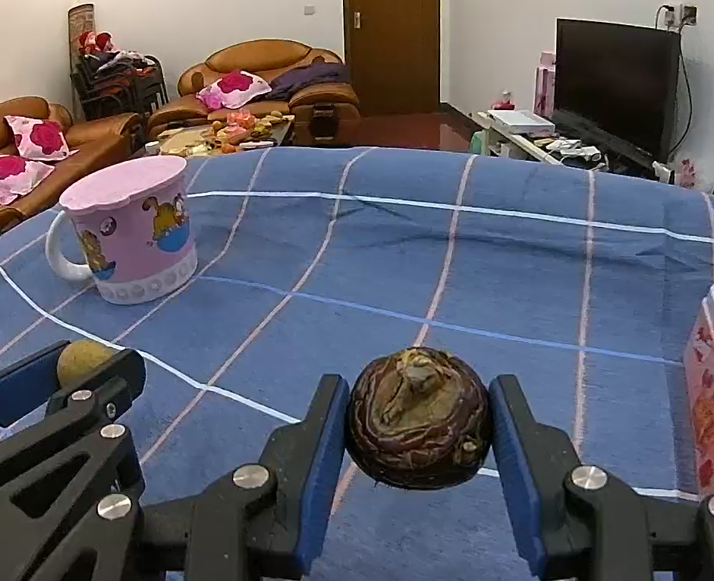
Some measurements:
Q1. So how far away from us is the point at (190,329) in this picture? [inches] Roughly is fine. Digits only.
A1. 11

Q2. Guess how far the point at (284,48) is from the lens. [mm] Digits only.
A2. 3462

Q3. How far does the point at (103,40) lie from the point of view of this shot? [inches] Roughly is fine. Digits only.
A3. 127

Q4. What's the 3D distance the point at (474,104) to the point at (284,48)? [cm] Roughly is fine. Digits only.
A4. 164

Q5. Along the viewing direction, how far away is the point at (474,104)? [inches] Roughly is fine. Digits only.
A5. 134

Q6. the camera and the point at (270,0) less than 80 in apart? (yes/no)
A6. No

